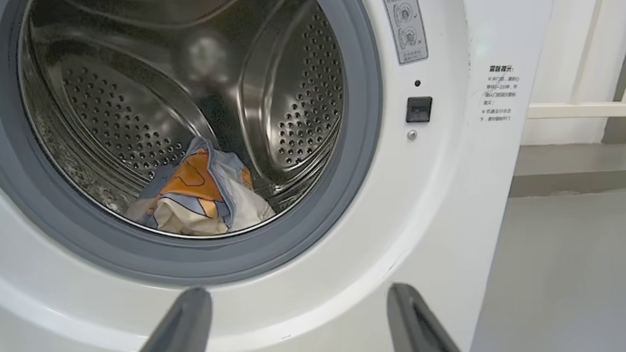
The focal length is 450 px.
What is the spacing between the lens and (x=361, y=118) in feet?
1.172

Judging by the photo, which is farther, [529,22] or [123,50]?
[123,50]

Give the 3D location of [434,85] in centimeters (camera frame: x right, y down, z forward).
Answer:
(9.5, -7.1, 35.7)

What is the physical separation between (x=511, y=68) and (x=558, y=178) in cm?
100.2

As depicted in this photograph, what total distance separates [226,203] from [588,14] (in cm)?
116.8

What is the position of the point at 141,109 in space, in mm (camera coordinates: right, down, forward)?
(-228, -87, 592)

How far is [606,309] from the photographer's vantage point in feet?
2.472

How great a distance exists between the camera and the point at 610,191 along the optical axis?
1.237 m

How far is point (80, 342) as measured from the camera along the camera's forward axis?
381mm

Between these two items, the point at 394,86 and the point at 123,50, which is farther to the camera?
the point at 123,50

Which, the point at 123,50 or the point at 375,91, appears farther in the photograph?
the point at 123,50

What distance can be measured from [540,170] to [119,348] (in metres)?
1.153

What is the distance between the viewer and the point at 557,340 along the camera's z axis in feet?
2.254

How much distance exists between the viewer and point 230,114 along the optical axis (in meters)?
0.604

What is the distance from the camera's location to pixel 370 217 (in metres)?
0.396

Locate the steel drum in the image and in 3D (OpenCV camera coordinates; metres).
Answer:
(202, 53), at (-0.140, -0.152, 0.568)

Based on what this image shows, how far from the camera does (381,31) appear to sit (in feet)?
1.099

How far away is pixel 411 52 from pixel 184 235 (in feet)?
0.911
